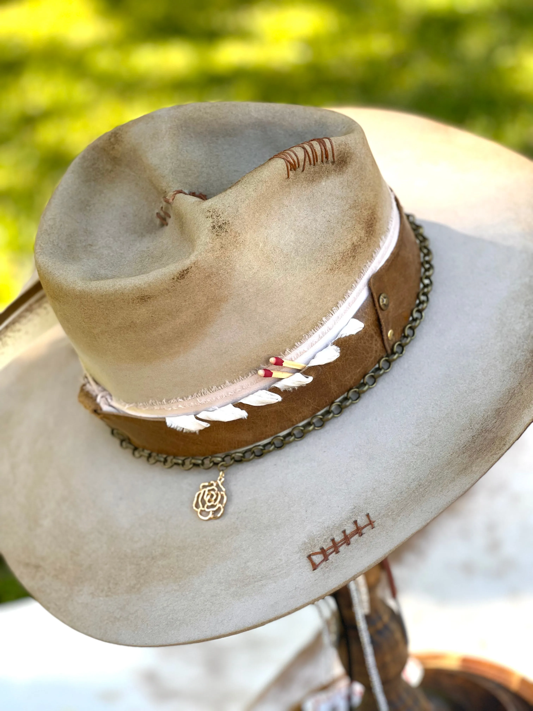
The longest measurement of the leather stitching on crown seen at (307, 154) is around 3cm.
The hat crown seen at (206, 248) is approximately 17cm in width.
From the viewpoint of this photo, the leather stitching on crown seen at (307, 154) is 54cm away.
